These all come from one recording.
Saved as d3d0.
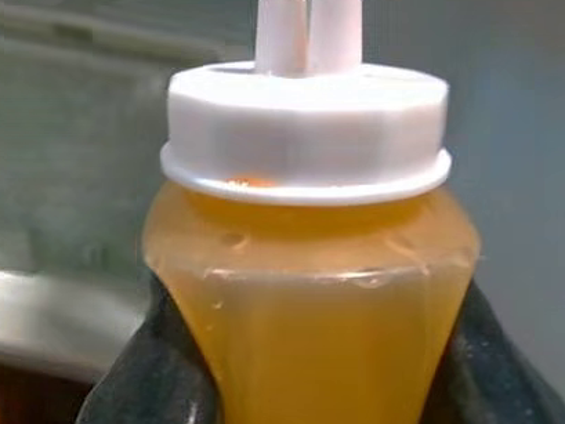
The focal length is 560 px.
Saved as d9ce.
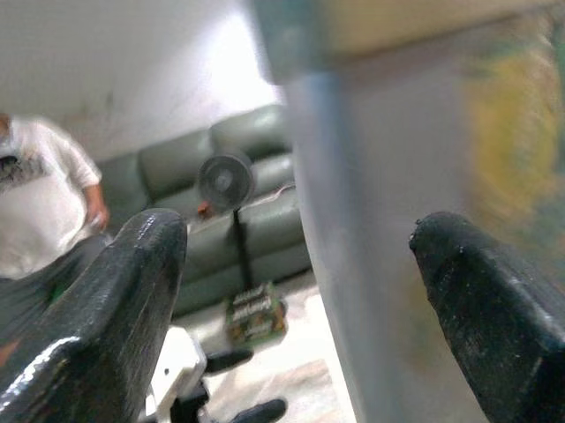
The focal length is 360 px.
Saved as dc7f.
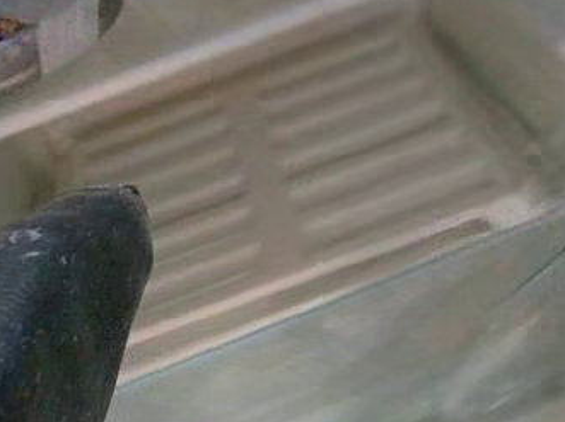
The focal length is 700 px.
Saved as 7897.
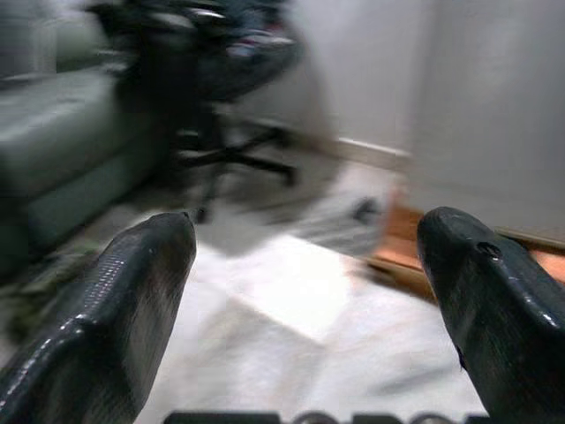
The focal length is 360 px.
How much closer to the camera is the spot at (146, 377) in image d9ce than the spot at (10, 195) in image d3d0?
40.9 centimetres
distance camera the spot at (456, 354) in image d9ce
approx. 7.9 centimetres
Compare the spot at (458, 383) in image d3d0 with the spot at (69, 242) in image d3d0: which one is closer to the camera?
the spot at (458, 383) in image d3d0
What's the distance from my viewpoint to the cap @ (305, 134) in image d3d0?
approx. 5.8 centimetres
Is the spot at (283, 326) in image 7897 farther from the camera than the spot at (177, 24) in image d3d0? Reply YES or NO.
YES
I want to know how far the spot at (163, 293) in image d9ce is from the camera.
approx. 8.1 centimetres
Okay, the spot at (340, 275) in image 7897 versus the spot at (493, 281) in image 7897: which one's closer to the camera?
the spot at (493, 281) in image 7897
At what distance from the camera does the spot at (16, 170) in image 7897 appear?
approx. 90.9 centimetres
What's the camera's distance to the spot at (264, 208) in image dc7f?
approx. 51.0 centimetres
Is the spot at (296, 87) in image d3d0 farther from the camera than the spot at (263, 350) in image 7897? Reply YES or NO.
NO
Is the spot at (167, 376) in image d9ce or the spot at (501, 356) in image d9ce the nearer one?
the spot at (501, 356) in image d9ce
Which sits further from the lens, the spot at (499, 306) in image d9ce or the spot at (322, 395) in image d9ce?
the spot at (322, 395) in image d9ce
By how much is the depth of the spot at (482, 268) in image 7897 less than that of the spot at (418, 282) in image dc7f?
38.6 centimetres
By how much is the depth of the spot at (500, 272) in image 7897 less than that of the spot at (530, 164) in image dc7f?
38.8 centimetres
